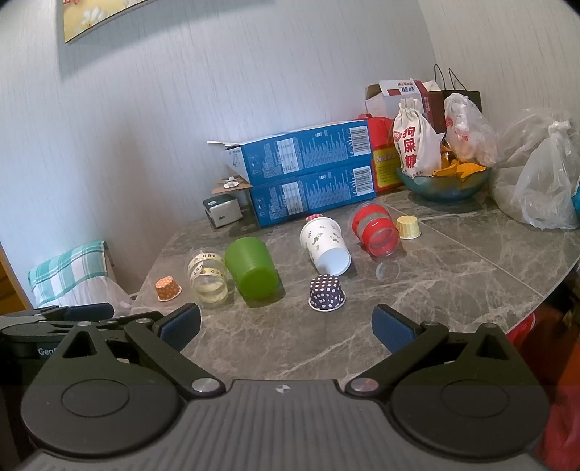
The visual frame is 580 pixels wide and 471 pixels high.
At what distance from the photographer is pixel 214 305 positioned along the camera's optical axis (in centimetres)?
39.6

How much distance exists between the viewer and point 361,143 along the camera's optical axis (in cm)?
60.9

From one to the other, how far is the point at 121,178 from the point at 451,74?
1.268 m

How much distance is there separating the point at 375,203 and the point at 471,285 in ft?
0.684

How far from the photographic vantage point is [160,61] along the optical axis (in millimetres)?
648

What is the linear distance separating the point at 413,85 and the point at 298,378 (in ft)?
3.010

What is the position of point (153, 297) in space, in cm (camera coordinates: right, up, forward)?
(-25.4, -10.4, 46.0)

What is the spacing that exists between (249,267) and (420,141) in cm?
43.8

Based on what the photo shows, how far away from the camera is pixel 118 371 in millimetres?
53

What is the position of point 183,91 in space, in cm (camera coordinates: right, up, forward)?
(-32.5, 47.1, 70.5)

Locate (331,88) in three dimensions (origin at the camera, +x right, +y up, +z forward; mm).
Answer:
(144, 512, 790)

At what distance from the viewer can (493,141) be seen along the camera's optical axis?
0.423 metres

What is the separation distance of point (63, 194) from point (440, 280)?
1.112 meters

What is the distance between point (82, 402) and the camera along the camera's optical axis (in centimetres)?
3.8

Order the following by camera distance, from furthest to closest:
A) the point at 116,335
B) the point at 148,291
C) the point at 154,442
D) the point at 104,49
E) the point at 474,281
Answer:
the point at 104,49 > the point at 148,291 > the point at 474,281 > the point at 116,335 > the point at 154,442

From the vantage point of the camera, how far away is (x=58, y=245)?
0.770 m

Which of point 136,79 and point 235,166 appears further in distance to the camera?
point 136,79

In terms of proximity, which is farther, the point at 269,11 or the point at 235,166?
the point at 269,11

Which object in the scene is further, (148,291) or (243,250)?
(148,291)

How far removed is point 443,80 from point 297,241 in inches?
36.18

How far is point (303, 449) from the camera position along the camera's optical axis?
0.123 feet

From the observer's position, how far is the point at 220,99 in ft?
2.428

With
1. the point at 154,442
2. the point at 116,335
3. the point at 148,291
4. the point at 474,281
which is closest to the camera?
the point at 154,442
